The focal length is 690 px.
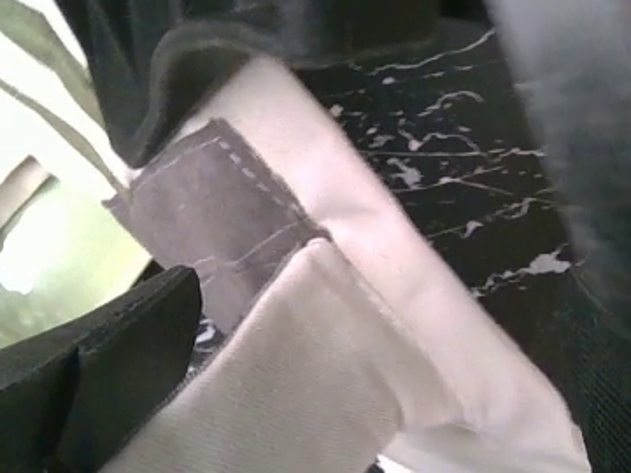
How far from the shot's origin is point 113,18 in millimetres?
133

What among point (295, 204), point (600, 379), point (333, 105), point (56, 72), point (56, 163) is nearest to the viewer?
point (600, 379)

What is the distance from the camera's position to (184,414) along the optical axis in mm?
109

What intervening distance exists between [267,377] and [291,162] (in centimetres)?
4.4

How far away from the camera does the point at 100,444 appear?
10.2 cm

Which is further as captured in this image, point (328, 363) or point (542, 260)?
point (542, 260)

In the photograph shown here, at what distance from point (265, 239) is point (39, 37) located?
8.3 centimetres

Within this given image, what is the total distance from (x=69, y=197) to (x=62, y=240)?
0.022 meters

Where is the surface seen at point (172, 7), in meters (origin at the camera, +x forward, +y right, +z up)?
(0.100, -0.020, 0.033)

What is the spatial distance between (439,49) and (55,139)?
25.2cm

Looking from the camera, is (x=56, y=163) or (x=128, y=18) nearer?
(x=128, y=18)

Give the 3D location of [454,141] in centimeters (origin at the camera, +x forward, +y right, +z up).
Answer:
(39.4, 8.2, 5.6)

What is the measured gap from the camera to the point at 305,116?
135mm

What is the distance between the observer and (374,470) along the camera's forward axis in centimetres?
37.8

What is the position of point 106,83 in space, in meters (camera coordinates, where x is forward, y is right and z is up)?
(0.157, -0.046, 0.034)

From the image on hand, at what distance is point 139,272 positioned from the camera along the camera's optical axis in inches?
14.02

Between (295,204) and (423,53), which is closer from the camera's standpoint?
(295,204)

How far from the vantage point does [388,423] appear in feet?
0.473

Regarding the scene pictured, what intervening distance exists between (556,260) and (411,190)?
0.099 m

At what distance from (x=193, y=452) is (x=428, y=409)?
2.51 inches

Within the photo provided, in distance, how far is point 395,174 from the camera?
1.272 feet

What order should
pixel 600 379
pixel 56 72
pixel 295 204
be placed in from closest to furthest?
pixel 600 379
pixel 295 204
pixel 56 72

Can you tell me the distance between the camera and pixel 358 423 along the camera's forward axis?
0.136 metres
